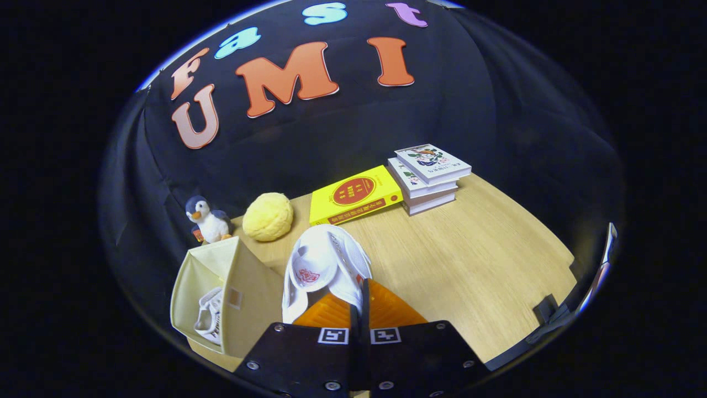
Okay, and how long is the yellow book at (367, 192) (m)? 0.264 metres.
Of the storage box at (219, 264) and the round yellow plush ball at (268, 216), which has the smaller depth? The storage box.
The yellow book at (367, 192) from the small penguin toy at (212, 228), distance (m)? 0.562 metres.
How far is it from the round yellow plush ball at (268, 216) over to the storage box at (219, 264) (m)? 0.206 metres.
